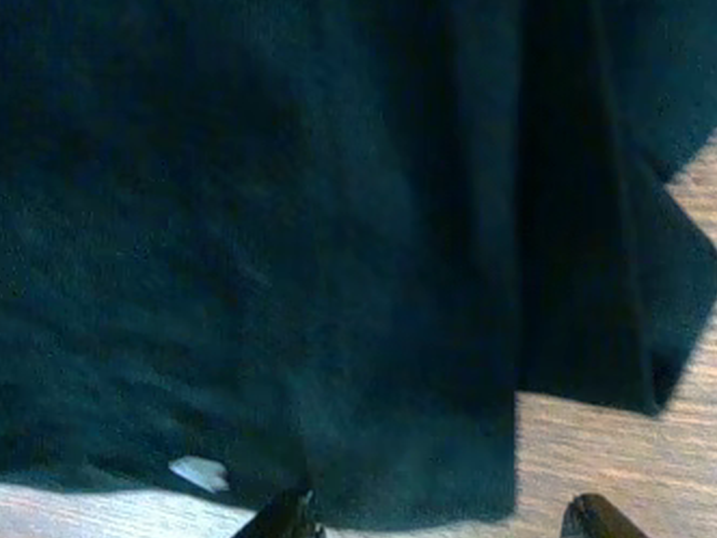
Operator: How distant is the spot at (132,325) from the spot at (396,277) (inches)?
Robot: About 2 in, straight-line.
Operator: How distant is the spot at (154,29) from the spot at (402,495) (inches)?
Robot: About 4 in, straight-line.
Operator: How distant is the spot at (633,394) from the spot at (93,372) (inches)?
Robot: About 4 in, straight-line.
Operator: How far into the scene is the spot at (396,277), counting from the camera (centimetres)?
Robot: Around 12 cm.
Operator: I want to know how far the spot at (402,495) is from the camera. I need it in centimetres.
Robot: Estimated at 15 cm.
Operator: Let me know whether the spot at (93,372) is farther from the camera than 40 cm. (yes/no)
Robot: No.
